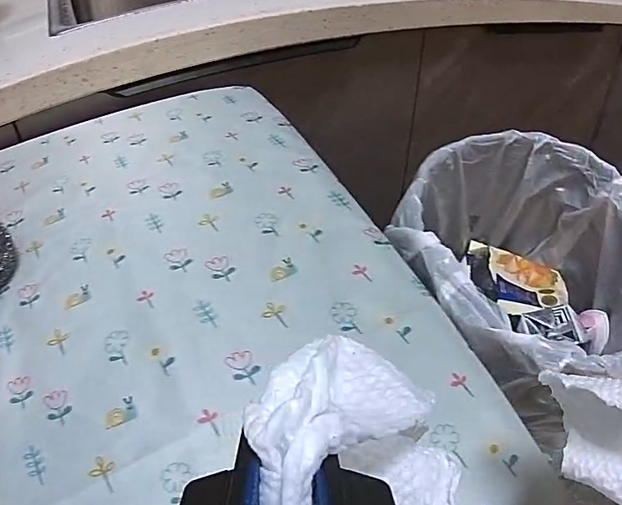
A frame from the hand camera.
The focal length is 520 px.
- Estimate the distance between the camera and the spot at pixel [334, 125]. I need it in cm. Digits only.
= 66.2
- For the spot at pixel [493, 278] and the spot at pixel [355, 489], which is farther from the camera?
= spot at pixel [493, 278]
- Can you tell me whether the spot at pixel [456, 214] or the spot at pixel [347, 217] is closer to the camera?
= spot at pixel [347, 217]
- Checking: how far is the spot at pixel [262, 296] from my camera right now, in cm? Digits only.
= 31.4
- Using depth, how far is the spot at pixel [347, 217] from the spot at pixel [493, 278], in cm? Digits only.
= 17.4
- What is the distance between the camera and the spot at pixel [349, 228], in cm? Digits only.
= 35.7
